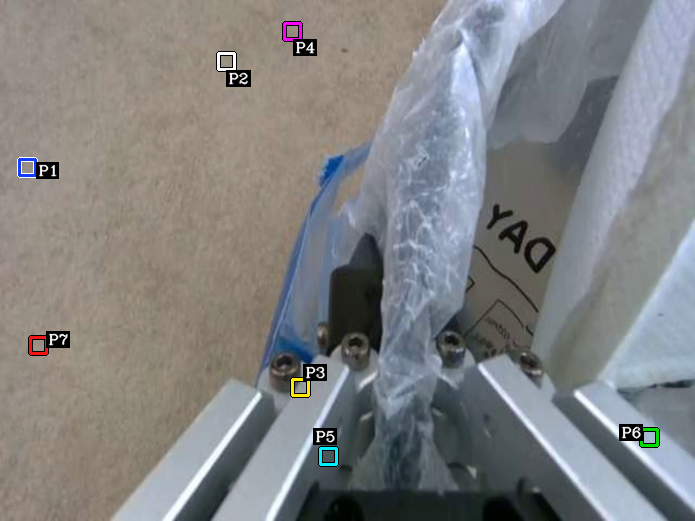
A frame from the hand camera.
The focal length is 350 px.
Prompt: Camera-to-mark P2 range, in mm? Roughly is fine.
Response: Approx. 557 millimeters.

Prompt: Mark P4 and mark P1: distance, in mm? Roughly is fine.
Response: Approx. 405 millimeters.

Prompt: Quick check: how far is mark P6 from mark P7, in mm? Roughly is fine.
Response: Approx. 490 millimeters.

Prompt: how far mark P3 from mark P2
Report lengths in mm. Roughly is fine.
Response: Approx. 569 millimeters.

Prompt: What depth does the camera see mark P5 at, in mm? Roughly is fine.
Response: Approx. 81 millimeters.

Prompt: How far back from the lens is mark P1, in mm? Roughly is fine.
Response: Approx. 447 millimeters.

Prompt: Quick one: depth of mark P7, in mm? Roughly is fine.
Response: Approx. 369 millimeters.

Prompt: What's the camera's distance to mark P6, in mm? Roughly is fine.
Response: Approx. 70 millimeters.

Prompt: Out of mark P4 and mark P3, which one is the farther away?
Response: Mark P4.

